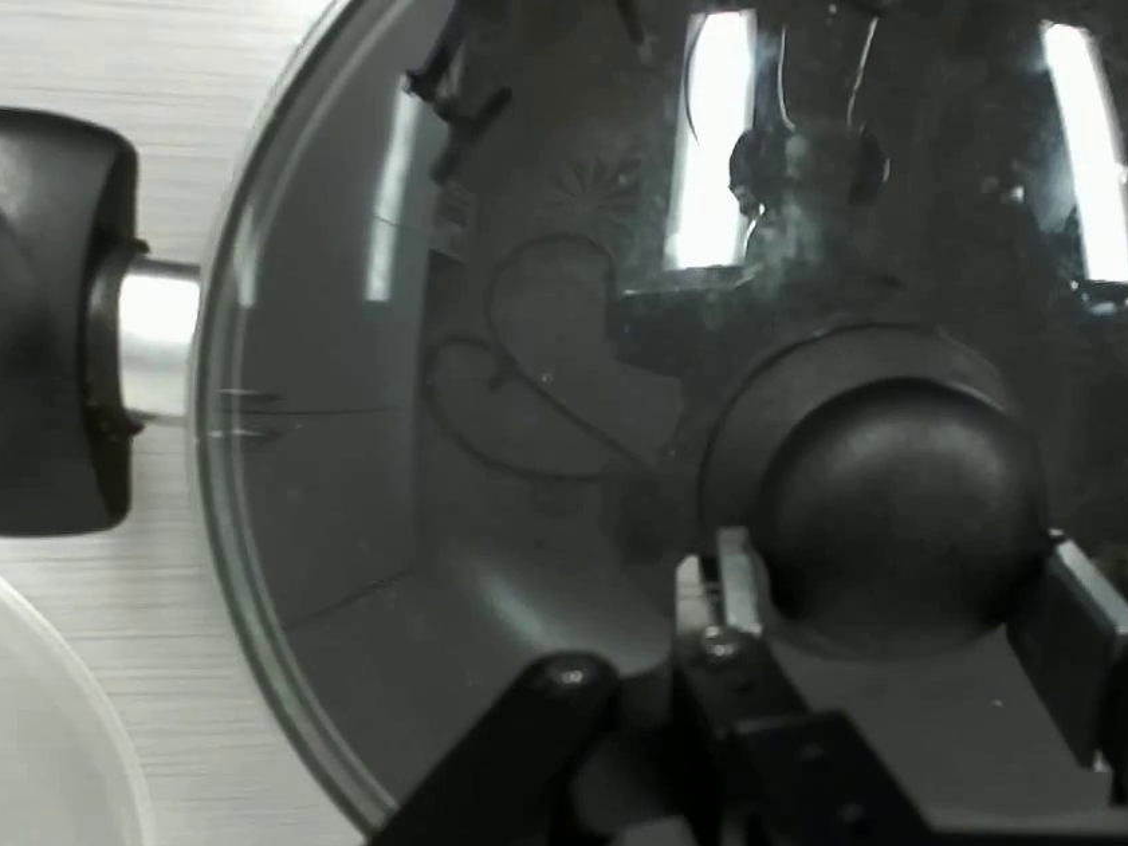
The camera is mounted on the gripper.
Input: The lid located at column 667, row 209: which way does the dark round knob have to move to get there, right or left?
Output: left
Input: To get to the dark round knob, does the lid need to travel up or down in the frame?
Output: down
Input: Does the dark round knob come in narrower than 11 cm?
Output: yep
